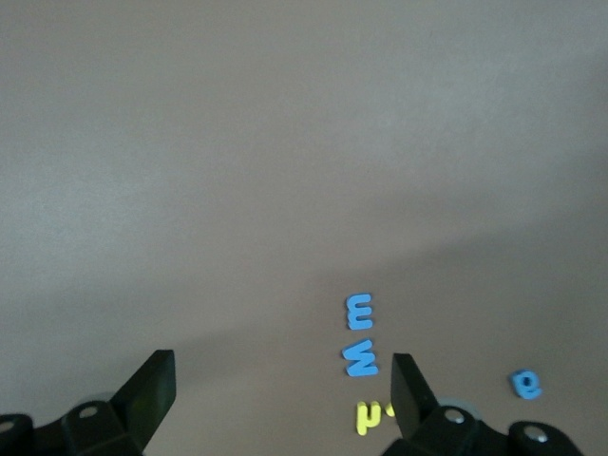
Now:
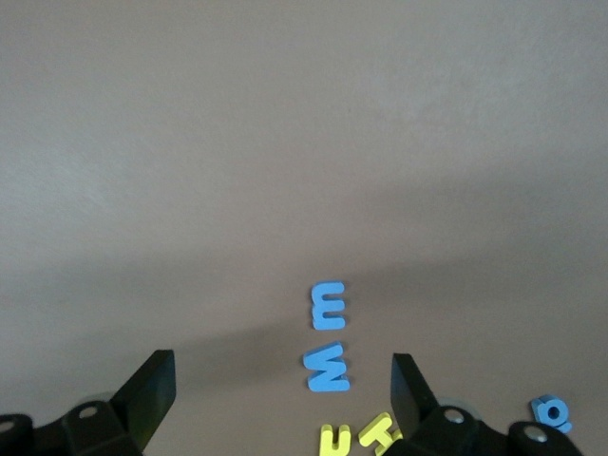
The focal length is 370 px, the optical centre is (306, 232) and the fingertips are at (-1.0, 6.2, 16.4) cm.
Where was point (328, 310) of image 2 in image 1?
[360, 315]
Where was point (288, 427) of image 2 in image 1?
[333, 404]
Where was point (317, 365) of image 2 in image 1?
[353, 356]
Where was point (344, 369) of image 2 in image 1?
[373, 358]
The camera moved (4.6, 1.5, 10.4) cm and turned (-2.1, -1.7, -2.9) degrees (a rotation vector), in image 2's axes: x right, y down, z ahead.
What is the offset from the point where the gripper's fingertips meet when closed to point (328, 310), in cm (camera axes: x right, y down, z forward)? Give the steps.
Same point in image 1: (360, 315)
Lens distortion: small
Corrected for the turn = (360, 315) rotated by (2.1, 1.7, 2.9) degrees = (367, 304)
Shift in x = 367 - 328 = 39 px
Pixels from centre = 367 - 306 = 61 px
Depth = (focal length × move right - pixels from centre × move ahead) / shift = (370 × 4.6 - 61 × 10.4) / 39 = (1702 - 634.4) / 39 = 1067.6 / 39 = 27.4 cm
Right of the camera = (x - centre x) × depth / focal length = (328 - 306) × 27.4 / 370 = 1.6 cm
Down from the camera = (y - centre y) × depth / focal length = (310 - 232) × 27.4 / 370 = 5.8 cm
Offset = (right, down, depth) - fingertips = (1.6, 5.8, 27.4) - (-1.0, 6.2, 16.4) = (2.6, -0.4, 11.0) cm
Between the fingers? no
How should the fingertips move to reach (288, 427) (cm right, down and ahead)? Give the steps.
Same point in image 1: (333, 404)
Lens distortion: small
Corrected for the turn = (333, 404) rotated by (2.1, 1.7, 2.9) degrees = (335, 390)
Shift in x = 335 - 288 = 47 px
Pixels from centre = 335 - 306 = 29 px
Depth = (focal length × move right - pixels from centre × move ahead) / shift = (370 × 4.6 - 29 × 10.4) / 47 = (1702 - 301.6) / 47 = 1400.4 / 47 = 29.8 cm
Right of the camera ≈ -1.5 cm
Down from the camera ≈ 15.9 cm
Offset = (right, down, depth) - fingertips = (-1.5, 15.9, 29.8) - (-1.0, 6.2, 16.4) = (-0.5, 9.7, 13.4) cm
Between the fingers? no
